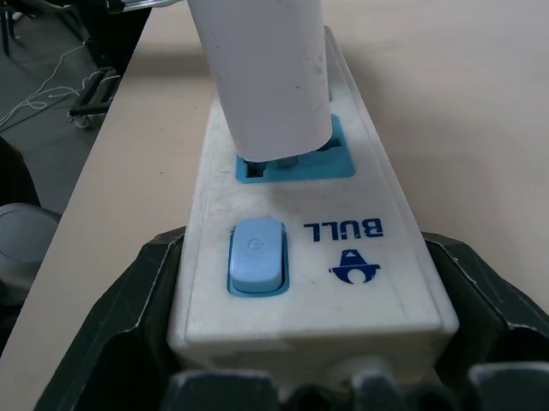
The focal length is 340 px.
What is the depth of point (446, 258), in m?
0.070
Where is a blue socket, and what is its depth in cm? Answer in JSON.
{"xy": [295, 163], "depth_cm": 8.9}
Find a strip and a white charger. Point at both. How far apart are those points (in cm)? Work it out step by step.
Strip: pixel (360, 258), depth ≈ 6.9 cm
White charger: pixel (267, 72), depth ≈ 6.9 cm
Offset across the image ≈ 4.3 cm
Depth offset = 6.9 − 6.9 = 0.0 cm
Straight-line distance = √(offset across the image² + depth offset²) = √(4.3² + 0.0²) = 4.3 cm
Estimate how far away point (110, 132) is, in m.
0.196
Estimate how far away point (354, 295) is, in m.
0.064
